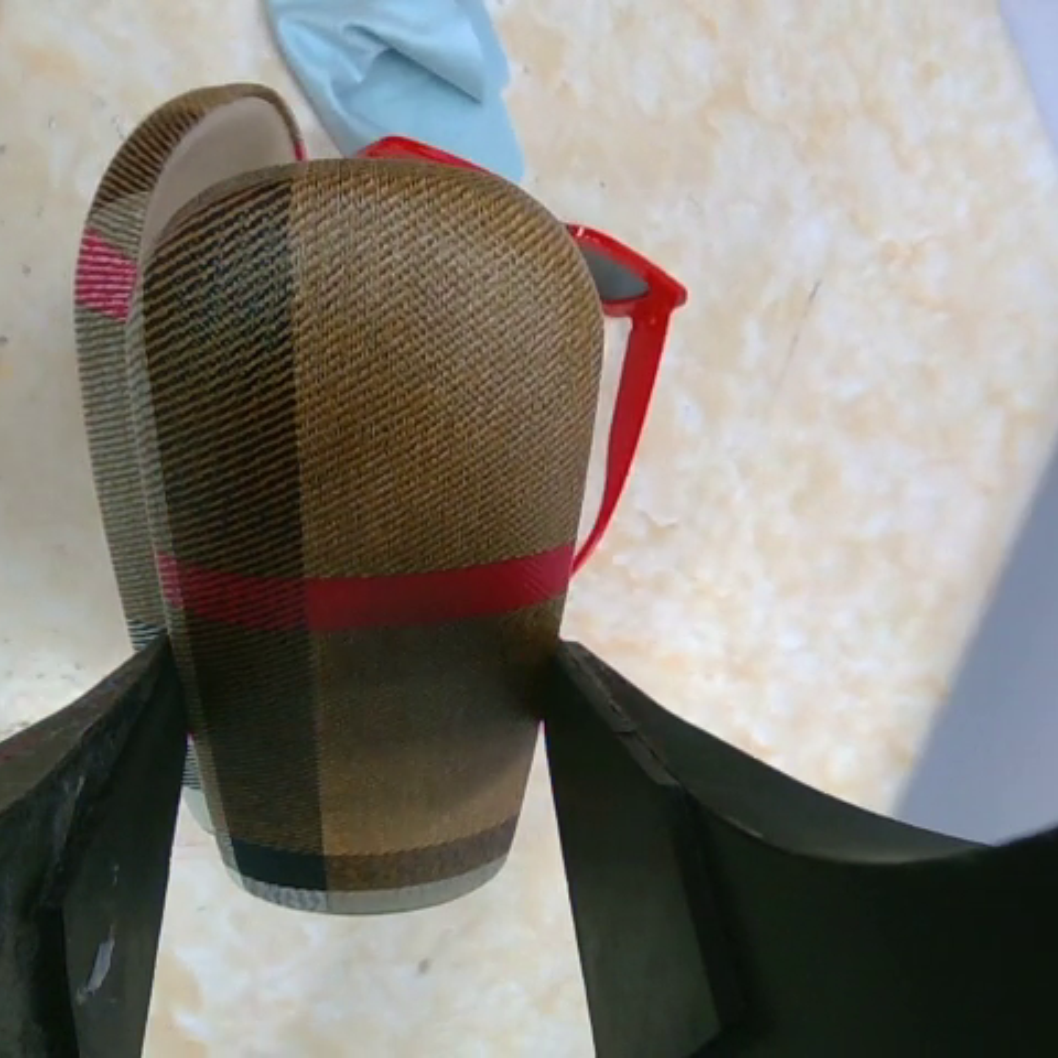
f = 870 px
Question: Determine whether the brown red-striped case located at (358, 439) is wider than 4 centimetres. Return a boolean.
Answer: true

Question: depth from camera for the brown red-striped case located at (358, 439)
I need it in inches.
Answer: The distance from the camera to the brown red-striped case located at (358, 439) is 4.0 inches.

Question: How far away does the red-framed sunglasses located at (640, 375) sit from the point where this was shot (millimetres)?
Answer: The z-distance from the camera to the red-framed sunglasses located at (640, 375) is 348 millimetres.

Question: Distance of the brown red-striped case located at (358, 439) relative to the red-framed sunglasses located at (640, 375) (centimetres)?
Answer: Taking depth into account, the red-framed sunglasses located at (640, 375) and the brown red-striped case located at (358, 439) are 27.1 centimetres apart.

